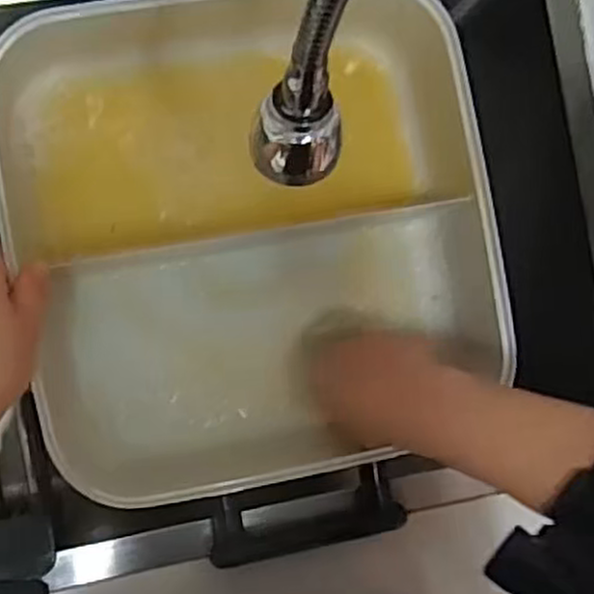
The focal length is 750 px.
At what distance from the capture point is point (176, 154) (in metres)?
0.523

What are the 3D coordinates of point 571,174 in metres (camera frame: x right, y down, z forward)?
(0.192, -0.086, 0.567)

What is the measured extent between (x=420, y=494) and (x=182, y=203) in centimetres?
26.0

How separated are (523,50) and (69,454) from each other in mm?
436

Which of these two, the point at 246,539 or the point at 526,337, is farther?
the point at 526,337

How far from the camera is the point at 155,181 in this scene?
1.711ft

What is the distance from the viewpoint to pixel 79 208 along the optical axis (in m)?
0.505

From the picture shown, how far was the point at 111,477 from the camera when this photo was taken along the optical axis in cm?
49.6

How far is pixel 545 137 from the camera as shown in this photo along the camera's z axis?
57.8cm

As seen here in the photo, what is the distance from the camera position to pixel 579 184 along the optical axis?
56.5 cm

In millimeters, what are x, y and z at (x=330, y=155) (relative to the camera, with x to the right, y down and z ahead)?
(13, -63, 345)

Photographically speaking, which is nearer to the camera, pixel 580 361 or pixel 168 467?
pixel 168 467

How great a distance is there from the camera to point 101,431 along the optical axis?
50.0cm

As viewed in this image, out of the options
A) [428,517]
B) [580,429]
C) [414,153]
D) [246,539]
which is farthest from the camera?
[414,153]

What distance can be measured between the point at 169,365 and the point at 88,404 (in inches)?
2.46

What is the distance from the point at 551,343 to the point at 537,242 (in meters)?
0.078

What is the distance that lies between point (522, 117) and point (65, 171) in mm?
338

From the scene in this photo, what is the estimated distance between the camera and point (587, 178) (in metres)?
0.565

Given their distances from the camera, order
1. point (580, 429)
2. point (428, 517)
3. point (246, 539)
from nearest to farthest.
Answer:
1. point (580, 429)
2. point (246, 539)
3. point (428, 517)

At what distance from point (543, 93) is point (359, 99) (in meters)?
0.131

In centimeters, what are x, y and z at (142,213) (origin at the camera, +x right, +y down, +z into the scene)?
(-11.1, -5.8, 52.0)

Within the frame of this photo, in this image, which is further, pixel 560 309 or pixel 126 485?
pixel 560 309

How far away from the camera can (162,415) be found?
0.512m
